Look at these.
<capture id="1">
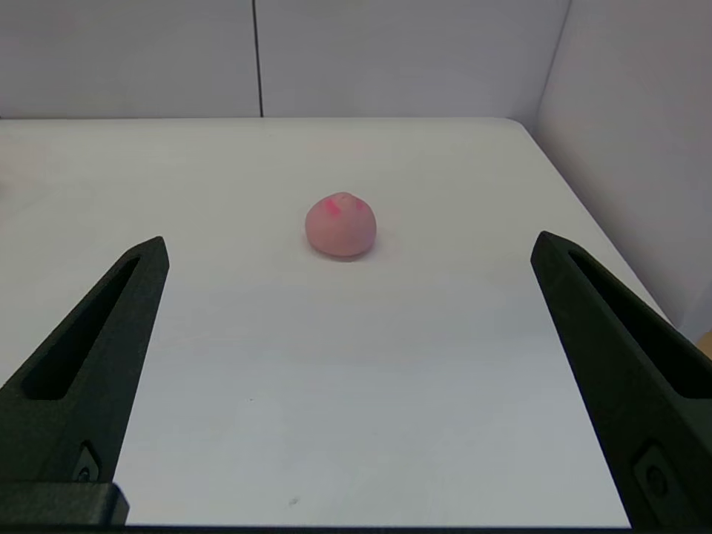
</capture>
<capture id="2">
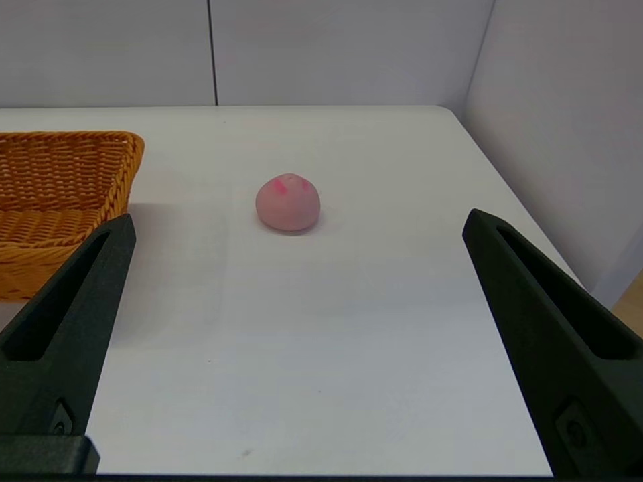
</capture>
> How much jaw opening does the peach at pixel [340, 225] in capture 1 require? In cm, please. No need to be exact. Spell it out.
Six centimetres.
